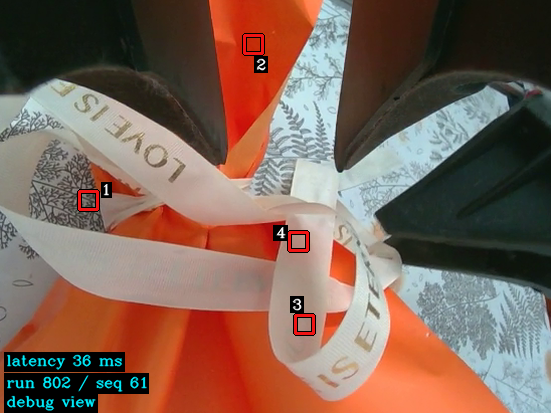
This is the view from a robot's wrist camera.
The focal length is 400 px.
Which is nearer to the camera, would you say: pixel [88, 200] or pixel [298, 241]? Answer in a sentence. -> The nearer one is pixel [298, 241].
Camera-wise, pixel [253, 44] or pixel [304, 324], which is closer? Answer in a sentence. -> Pixel [304, 324] is closest.
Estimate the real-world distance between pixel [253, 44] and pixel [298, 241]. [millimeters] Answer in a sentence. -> I'd say 105 millimeters.
